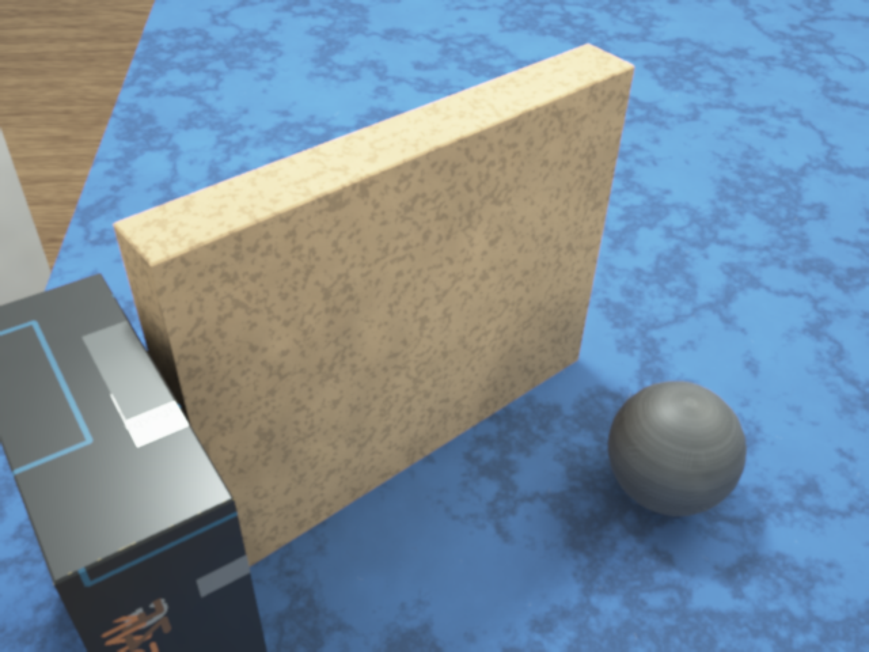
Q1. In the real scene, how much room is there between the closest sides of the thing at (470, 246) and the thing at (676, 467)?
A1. 6.0 centimeters.

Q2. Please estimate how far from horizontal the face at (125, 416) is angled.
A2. 0 degrees.

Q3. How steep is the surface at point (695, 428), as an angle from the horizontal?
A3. 23 degrees.

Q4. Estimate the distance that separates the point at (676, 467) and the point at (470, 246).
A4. 14.0 centimeters.

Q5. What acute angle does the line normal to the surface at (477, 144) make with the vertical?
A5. 90 degrees.

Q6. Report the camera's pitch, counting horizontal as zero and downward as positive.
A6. 42 degrees.

